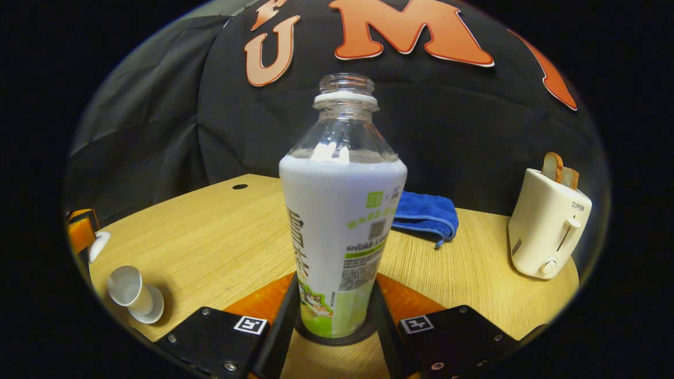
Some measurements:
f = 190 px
the coaster near (308, 333) distance from lens = 0.108 m
farther from viewpoint the point at (466, 115) vs the point at (302, 145) = the point at (466, 115)
depth to the counter near (205, 243) = 0.246 m
3D distance between the counter near (205, 243) and the coaster near (308, 333) = 0.250 m
the point at (372, 168) compared to the point at (389, 113), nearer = the point at (372, 168)
the bottle near (339, 214) / the point at (389, 113) distance = 0.343 m
camera range to the bottle near (339, 214) = 0.065 m
distance from camera to the point at (317, 260) = 0.075 m
